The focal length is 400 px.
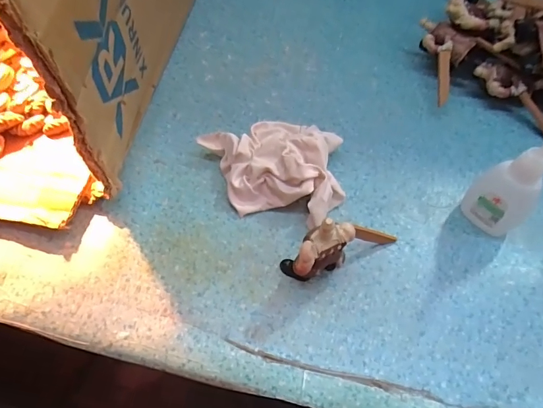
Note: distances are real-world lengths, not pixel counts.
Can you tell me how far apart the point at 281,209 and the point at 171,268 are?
0.082 metres

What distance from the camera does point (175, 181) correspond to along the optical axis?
28.1 cm

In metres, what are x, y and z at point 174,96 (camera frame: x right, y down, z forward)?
(-0.078, -0.086, 0.322)

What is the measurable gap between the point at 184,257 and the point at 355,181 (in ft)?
0.420

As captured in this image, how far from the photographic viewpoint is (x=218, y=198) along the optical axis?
10.83 inches

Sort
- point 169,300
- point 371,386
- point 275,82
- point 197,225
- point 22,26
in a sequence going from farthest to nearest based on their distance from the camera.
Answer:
point 275,82 → point 197,225 → point 169,300 → point 371,386 → point 22,26

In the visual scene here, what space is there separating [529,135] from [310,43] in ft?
0.632

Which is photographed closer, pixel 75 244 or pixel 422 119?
pixel 75 244

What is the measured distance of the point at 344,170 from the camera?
0.944ft

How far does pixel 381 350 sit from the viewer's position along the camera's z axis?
0.733ft

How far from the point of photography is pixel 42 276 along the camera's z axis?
0.799 ft

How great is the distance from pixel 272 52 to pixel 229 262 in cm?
19.9

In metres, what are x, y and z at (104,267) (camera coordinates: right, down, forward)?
(-0.103, 0.039, 0.246)

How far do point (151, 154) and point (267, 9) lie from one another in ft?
0.630

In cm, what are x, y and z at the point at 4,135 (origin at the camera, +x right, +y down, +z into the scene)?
(-18.6, -4.8, 27.9)

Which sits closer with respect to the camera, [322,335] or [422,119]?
[322,335]

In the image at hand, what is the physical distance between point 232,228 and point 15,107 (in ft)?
0.601

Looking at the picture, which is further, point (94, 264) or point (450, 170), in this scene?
point (450, 170)

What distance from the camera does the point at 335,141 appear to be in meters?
0.279

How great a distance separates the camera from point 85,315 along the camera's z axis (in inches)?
9.08

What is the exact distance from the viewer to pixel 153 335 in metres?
0.227

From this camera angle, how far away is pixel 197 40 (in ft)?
1.183

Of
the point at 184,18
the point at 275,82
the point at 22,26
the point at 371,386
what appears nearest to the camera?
the point at 22,26
